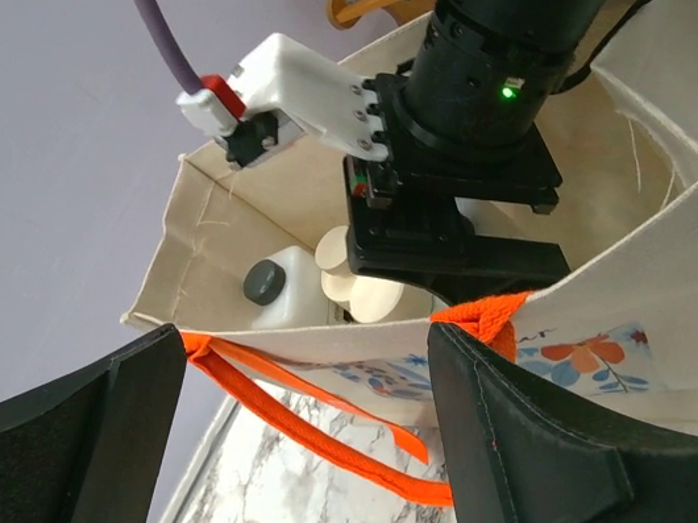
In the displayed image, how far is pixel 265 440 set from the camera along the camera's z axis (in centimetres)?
58.7

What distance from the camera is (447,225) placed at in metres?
0.221

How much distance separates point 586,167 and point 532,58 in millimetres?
183

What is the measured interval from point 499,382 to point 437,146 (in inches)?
5.49

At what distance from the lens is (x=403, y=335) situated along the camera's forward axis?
8.33 inches

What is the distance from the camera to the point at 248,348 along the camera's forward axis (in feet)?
0.887

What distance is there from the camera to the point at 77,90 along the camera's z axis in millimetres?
507

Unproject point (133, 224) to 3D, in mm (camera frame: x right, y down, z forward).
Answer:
(-240, -41, 567)

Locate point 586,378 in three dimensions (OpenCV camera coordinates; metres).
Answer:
(0.129, 0.064, 0.282)

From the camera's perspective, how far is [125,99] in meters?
0.538

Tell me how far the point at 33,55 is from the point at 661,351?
55.8 cm

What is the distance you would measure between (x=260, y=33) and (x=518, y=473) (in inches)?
24.85

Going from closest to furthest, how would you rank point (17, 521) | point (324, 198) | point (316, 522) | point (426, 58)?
point (17, 521), point (426, 58), point (324, 198), point (316, 522)

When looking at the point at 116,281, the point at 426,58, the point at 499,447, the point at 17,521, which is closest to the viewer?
the point at 17,521

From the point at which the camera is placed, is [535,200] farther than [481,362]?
Yes

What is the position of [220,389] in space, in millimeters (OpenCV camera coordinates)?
(-170, 169, 673)

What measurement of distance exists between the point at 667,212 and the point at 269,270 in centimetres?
29.4

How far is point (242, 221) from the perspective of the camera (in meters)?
0.421

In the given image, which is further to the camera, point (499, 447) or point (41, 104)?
point (41, 104)

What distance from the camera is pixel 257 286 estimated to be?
399 millimetres

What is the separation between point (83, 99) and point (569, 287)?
1.679 ft

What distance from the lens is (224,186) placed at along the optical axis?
409mm

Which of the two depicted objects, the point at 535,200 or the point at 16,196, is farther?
the point at 16,196
